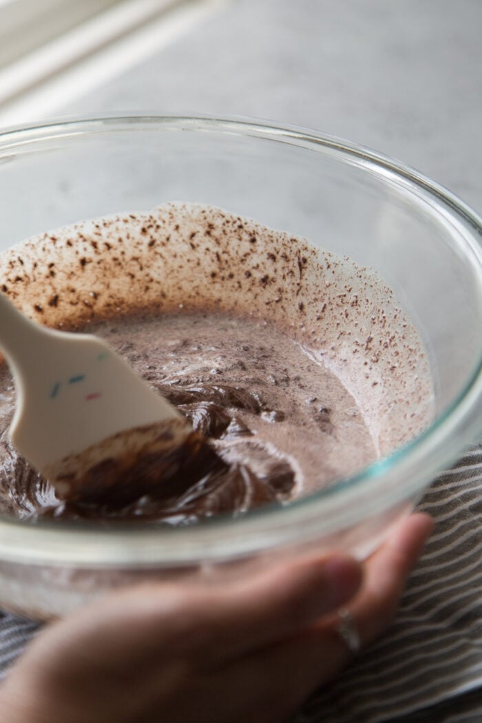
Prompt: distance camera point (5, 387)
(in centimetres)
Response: The camera is 57.3 cm from point (5, 387).

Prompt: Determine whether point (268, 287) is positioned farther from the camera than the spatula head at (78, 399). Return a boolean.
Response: True

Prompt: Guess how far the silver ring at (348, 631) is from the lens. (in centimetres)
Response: About 42.3 cm from the camera.

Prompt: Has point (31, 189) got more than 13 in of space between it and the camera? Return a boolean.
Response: True

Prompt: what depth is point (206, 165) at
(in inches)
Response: It's 24.2 in away.

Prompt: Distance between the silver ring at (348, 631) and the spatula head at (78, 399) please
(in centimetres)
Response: Around 13.9 cm, point to point.

